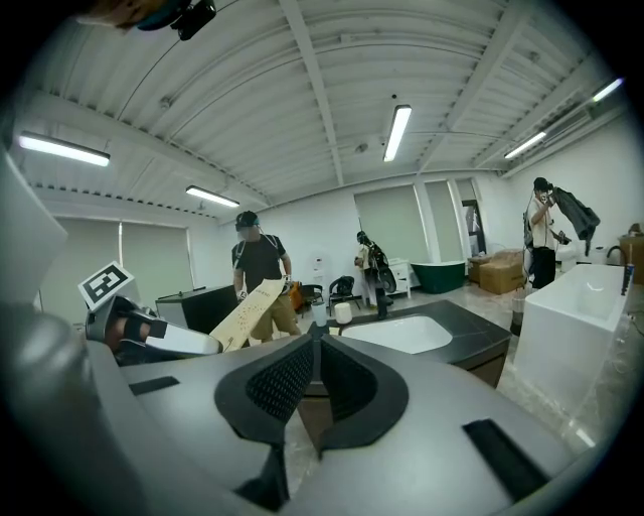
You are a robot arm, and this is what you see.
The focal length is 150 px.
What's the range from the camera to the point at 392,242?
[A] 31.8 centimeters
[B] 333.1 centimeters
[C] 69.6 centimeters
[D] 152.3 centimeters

B

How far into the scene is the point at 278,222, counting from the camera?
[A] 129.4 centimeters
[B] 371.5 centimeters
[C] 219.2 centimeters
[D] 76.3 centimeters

B

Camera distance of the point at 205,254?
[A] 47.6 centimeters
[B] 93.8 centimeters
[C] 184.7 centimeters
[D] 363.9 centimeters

D

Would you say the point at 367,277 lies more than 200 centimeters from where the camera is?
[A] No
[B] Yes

B

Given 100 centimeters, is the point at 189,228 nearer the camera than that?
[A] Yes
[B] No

B

